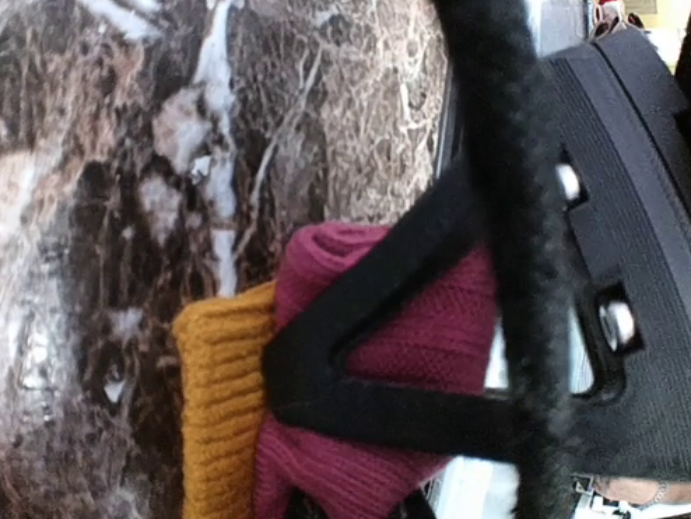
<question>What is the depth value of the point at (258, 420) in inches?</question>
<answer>3.4</answer>
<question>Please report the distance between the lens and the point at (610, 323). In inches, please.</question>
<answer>2.5</answer>
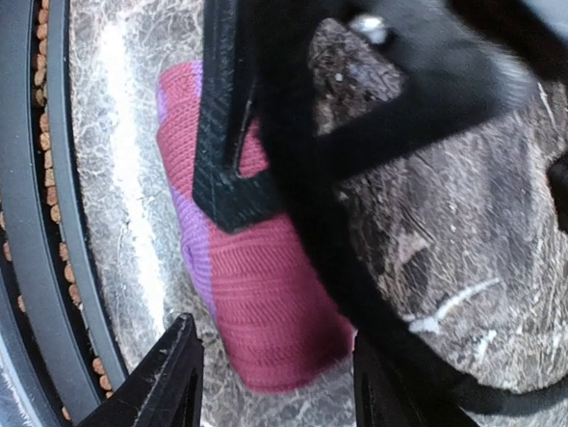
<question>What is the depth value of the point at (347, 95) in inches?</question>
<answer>4.8</answer>
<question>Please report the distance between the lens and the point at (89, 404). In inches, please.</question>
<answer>4.4</answer>
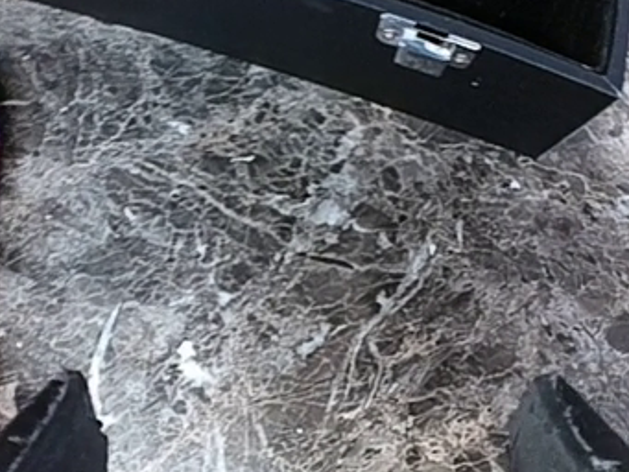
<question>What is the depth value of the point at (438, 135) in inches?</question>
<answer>9.9</answer>
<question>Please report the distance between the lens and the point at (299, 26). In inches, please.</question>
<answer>8.1</answer>
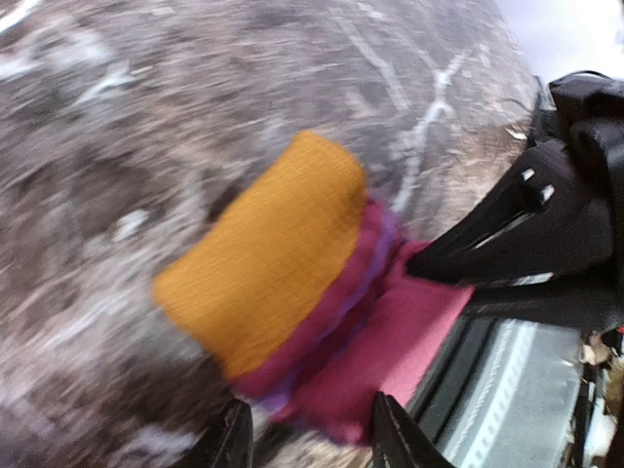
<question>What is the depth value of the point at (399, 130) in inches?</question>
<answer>6.4</answer>
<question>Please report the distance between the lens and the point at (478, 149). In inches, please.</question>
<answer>8.8</answer>
